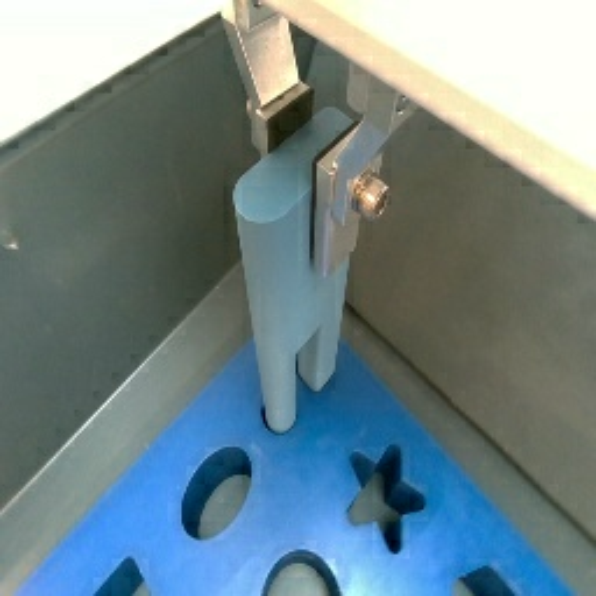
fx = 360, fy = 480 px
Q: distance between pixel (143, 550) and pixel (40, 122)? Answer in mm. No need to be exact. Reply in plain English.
The distance separating pixel (143, 550) and pixel (40, 122) is roughly 188 mm.
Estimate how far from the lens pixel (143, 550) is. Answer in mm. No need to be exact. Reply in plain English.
The camera's distance to pixel (143, 550) comes out to 196 mm.
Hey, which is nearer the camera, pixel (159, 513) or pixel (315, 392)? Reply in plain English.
In the comparison between pixel (159, 513) and pixel (315, 392), the closer to the camera is pixel (159, 513).
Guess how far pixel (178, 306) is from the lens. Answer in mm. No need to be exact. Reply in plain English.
The depth of pixel (178, 306) is 310 mm.
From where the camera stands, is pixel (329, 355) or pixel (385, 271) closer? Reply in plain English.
For pixel (329, 355) versus pixel (385, 271), closer to the camera is pixel (329, 355).
